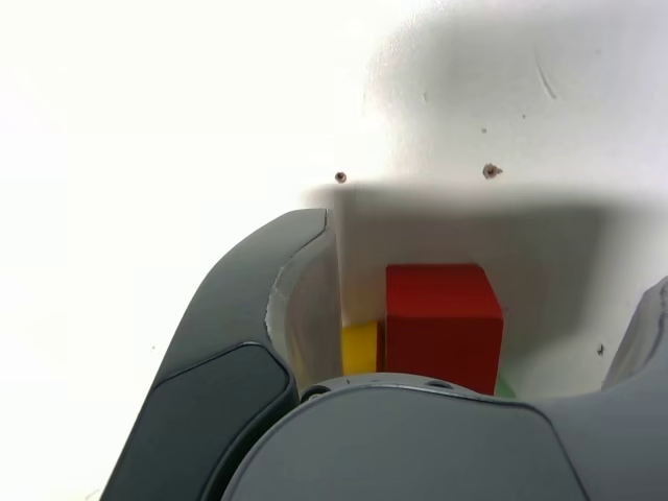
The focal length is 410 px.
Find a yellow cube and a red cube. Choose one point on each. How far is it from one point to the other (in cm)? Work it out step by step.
Yellow cube: pixel (359, 346), depth ≈ 18.3 cm
Red cube: pixel (442, 323), depth ≈ 13.6 cm
Difference across the image ≈ 3.1 cm
Depth difference = 18.3 − 13.6 = 4.7 cm
Distance = √(difference across the image² + depth difference²) = √(3.1² + 4.7²) = 5.6 cm
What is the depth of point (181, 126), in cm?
16.4
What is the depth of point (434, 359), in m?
0.14
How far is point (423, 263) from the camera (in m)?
0.18
